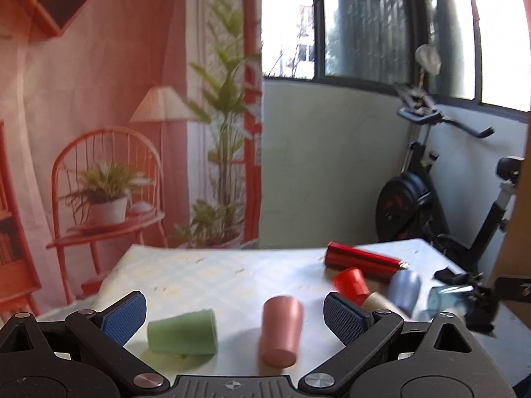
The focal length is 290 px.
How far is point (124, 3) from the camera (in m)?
0.690
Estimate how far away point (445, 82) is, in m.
1.289
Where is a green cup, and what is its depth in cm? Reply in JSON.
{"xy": [183, 332], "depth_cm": 39.9}
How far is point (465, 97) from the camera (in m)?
1.160
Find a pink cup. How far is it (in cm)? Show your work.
Location: (281, 331)
Opposite edges: (260, 329), (301, 334)
Span in the image = sqrt((301 - 260)^2 + (334 - 329)^2) = 41 px
Real span: about 6.3 cm
Distance = focal length * real span / span in the image = 290 * 6.3 / 41 = 44.6 cm
